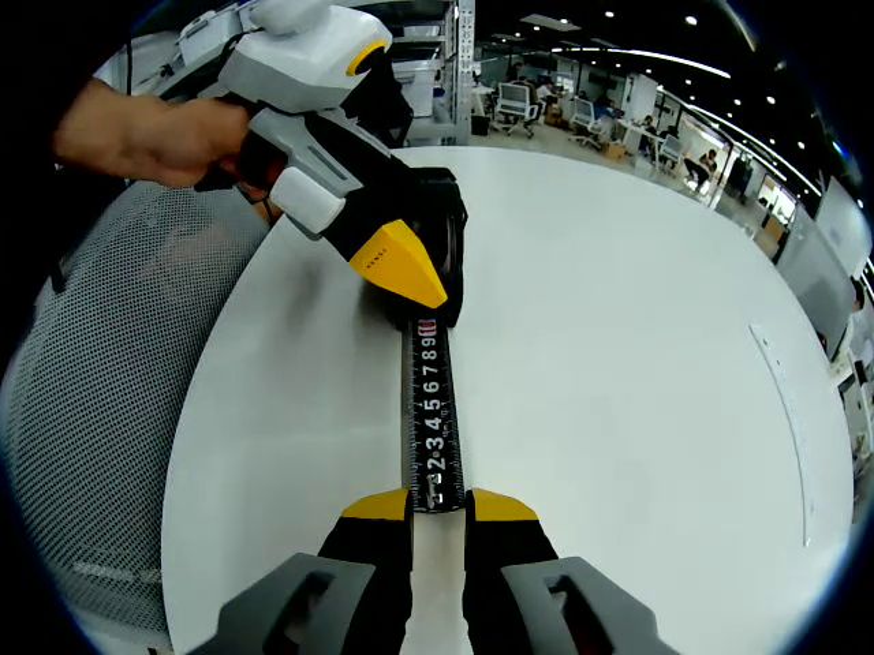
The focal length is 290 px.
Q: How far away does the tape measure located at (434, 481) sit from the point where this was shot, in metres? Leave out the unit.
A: 0.109
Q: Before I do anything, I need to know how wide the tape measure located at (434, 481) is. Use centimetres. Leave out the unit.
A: 2.2
